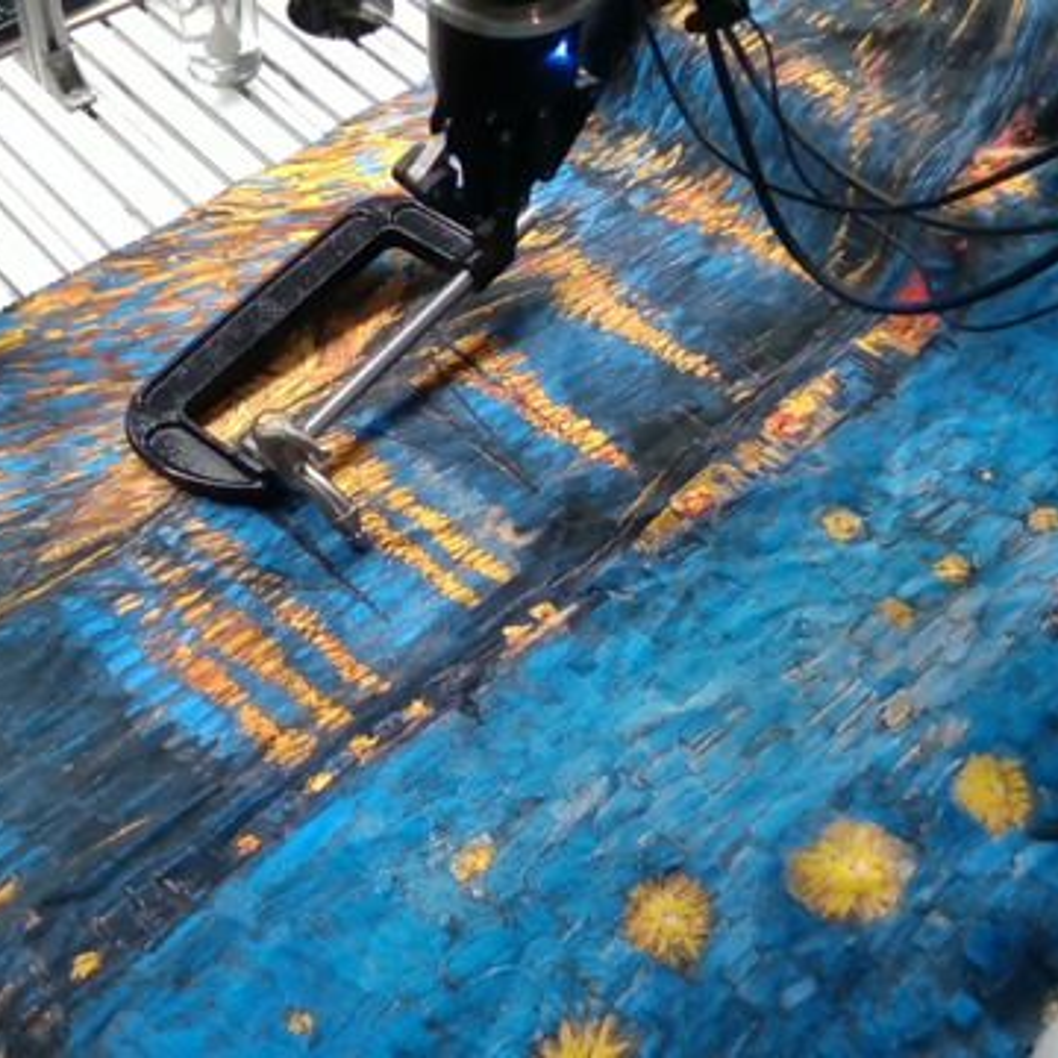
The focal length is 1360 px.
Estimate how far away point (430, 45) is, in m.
0.648
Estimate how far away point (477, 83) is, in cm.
63.7
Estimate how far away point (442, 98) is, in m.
0.659
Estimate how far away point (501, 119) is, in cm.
67.7
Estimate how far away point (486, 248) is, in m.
0.754
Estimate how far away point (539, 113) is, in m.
0.683
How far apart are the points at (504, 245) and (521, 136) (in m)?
0.072
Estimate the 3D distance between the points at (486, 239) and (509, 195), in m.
0.028
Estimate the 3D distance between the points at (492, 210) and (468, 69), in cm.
10.2
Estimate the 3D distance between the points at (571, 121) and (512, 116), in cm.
5.0
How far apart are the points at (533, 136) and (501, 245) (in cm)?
7.4
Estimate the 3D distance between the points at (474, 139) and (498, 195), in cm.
4.8
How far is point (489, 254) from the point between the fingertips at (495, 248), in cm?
1.6
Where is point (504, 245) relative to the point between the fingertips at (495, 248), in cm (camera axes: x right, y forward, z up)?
0.4, -1.8, -0.2
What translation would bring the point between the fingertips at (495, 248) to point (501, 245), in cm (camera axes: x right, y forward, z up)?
0.3, -2.0, -0.2
